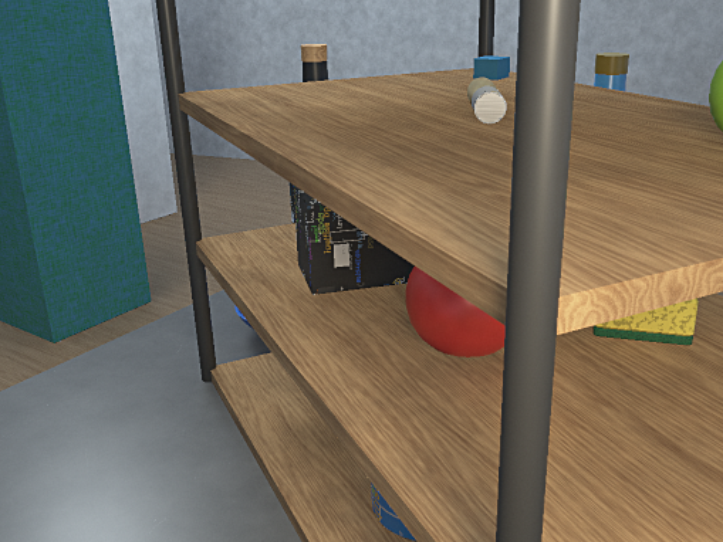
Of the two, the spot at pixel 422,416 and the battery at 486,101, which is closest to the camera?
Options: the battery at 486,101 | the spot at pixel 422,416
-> the spot at pixel 422,416
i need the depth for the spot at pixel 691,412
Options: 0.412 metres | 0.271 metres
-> 0.412 metres
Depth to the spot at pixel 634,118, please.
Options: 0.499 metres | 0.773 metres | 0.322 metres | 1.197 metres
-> 0.499 metres
